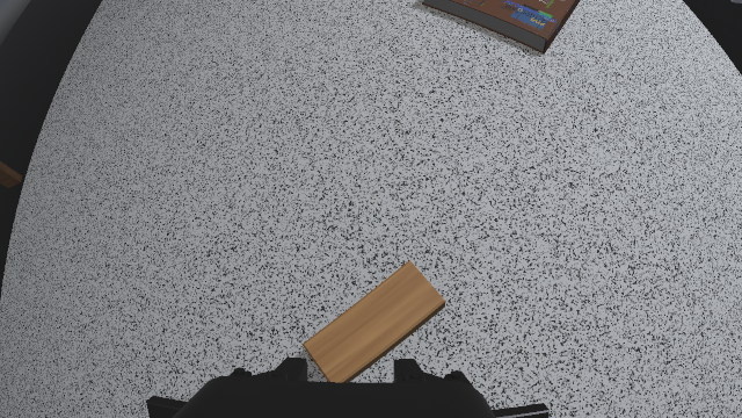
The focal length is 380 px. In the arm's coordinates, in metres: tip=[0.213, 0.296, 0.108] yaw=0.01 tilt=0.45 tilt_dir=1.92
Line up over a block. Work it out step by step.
Block: pixel (375, 325)
Spot straight below the gripper: (378, 375)
Offset right in the picture ~ 0.002 m
Offset up in the picture ~ 0.030 m
Picture right, in the arm's axes = (cos(yaw), sin(yaw)) = (cos(0.01), sin(0.01)) = (1.000, 0.010)
Picture up, in the arm's axes = (-sin(yaw), cos(yaw)) = (-0.010, 1.000)
Move = offset right * picture right + offset up * picture up = 0.002 * (1.000, 0.010) + 0.030 * (-0.010, 1.000) = (0.002, 0.030) m
New position = tip + move = (0.213, 0.296) + (0.002, 0.030) = (0.215, 0.326) m
Distance to move = sqrt(0.002**2 + 0.030**2) = 0.030 m
Lined up before moving (within 0.02 m)? 0.030 >= 0.02, so no
